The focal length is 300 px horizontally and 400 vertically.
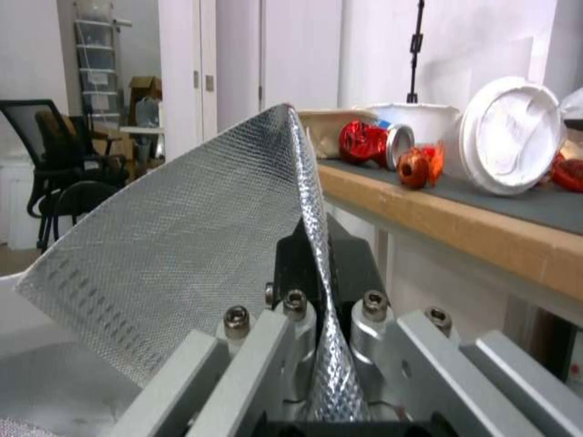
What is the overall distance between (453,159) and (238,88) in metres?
1.046

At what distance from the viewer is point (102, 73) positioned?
9.612 feet

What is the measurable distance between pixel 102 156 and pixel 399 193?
7.984 ft

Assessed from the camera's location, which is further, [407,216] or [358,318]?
[407,216]

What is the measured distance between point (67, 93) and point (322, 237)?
311.9 cm

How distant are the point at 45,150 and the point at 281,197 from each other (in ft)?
6.291

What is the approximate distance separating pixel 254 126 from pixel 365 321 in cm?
9.2

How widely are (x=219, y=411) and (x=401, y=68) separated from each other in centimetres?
123.2

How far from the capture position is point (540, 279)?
0.168 m

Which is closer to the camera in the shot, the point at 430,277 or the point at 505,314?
the point at 505,314

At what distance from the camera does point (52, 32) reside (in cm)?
231.1

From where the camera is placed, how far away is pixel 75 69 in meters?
2.682

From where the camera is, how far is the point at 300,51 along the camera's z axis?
1.319 metres

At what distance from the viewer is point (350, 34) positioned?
1384mm

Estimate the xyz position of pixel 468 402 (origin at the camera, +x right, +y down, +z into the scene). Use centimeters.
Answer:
(3.7, 2.9, 6.1)

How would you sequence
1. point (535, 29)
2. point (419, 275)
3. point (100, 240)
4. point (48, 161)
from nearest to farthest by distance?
point (100, 240) → point (535, 29) → point (419, 275) → point (48, 161)

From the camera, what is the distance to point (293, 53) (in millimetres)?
1302

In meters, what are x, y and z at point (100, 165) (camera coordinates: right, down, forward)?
(-1.385, -0.283, 2.110)

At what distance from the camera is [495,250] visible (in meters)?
0.192

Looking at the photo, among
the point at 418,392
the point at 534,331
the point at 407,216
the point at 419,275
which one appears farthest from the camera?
the point at 419,275

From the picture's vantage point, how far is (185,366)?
74 millimetres

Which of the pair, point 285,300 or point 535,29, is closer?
point 285,300

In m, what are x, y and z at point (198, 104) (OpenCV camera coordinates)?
(-0.325, -0.294, 1.016)
